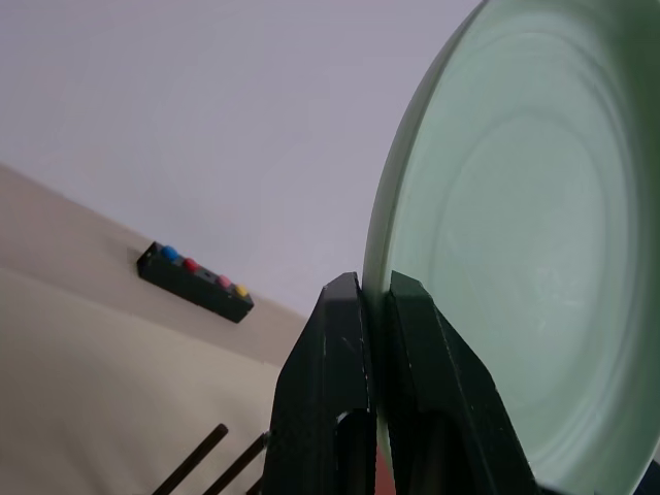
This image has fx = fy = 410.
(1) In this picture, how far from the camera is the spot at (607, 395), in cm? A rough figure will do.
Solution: 18
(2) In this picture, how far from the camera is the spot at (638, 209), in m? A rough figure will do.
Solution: 0.18
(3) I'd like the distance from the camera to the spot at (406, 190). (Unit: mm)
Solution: 81
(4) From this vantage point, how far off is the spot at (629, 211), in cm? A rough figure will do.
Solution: 18
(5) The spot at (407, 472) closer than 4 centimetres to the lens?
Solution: no
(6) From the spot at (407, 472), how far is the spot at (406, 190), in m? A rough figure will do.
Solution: 0.05
